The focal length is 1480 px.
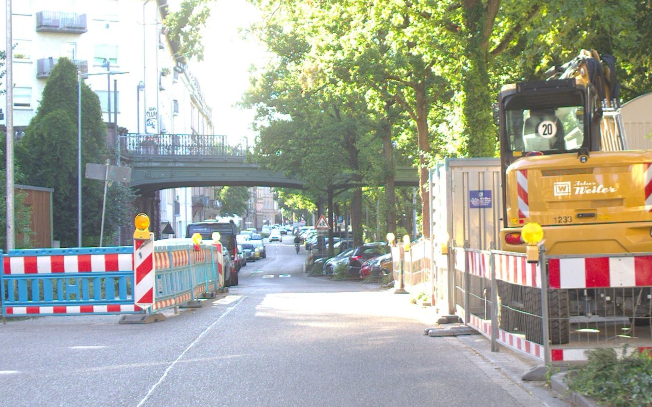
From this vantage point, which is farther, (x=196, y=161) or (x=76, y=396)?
(x=196, y=161)

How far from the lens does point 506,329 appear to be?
14683 mm

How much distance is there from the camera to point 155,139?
7837 cm

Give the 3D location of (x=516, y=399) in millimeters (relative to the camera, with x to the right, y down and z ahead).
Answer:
(1409, 1444, 10936)

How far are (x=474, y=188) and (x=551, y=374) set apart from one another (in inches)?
354

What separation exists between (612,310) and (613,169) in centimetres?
146

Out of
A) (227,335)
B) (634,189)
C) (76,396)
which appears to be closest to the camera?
(76,396)

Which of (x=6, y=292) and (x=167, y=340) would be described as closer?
(x=167, y=340)

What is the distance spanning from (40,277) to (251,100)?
29798mm

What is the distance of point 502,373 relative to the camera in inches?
510

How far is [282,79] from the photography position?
165ft

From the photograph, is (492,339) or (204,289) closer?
(492,339)

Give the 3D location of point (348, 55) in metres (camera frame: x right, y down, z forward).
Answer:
(0.53, -3.58, 36.06)

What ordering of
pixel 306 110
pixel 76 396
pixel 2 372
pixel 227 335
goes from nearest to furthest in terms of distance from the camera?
pixel 76 396 → pixel 2 372 → pixel 227 335 → pixel 306 110

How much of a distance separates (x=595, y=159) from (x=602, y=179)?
0.71ft

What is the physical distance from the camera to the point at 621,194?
50.4 ft

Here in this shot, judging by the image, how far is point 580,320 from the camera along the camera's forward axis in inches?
605

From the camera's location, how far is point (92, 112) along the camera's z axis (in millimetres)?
54106

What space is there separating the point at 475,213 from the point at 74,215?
34.4 m

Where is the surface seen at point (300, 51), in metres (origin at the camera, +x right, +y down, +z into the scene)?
(-0.87, -5.17, 50.54)

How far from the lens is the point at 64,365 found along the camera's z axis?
14341 millimetres

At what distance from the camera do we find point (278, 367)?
44.8ft

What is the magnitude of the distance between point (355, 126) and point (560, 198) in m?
41.1
